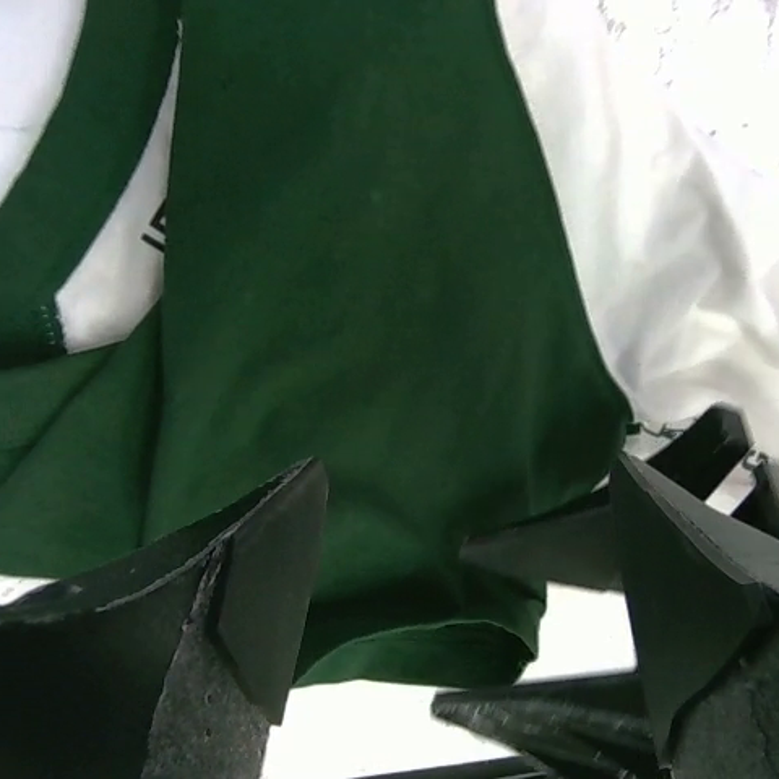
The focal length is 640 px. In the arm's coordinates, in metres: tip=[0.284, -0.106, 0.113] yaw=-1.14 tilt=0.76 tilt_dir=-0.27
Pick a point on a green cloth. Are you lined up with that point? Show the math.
Green cloth: pixel (370, 312)
Going straight down, the gripper lands at: (325, 371)
Gap right in the image: about 0.019 m
Gap up in the image: about 0.020 m
Image right, in the arm's axes = (cos(yaw), sin(yaw)) = (cos(-1.14), sin(-1.14)) = (0.418, -0.909)
Image up, in the arm's axes = (-sin(yaw), cos(yaw)) = (0.909, 0.418)
Move = gap right * image right + gap up * image up = 0.019 * (0.418, -0.909) + 0.020 * (0.909, 0.418) = (0.026, -0.009) m
New position = tip + move = (0.284, -0.106) + (0.026, -0.009) = (0.310, -0.115) m
Length of the move = sqrt(0.026^2 + (-0.009)^2) = 0.028 m
Lined up (within 0.02 m)? 0.028 >= 0.02, so no
